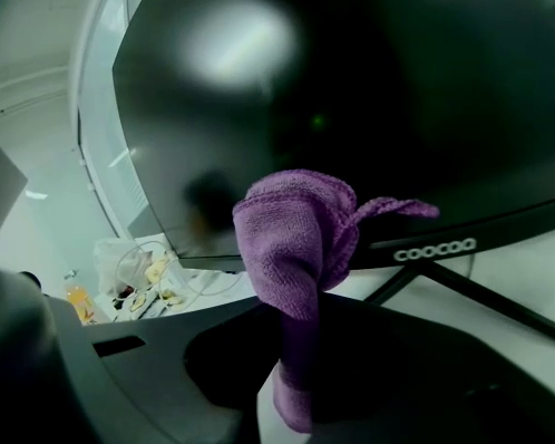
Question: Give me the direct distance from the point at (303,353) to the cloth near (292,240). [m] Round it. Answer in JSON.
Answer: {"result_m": 0.07}

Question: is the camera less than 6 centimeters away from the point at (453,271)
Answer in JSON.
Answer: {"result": false}

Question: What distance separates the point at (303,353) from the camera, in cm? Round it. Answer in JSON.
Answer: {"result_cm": 8}

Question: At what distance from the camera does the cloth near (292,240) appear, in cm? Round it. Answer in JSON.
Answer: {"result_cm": 8}

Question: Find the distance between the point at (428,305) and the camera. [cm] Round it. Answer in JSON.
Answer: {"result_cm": 12}

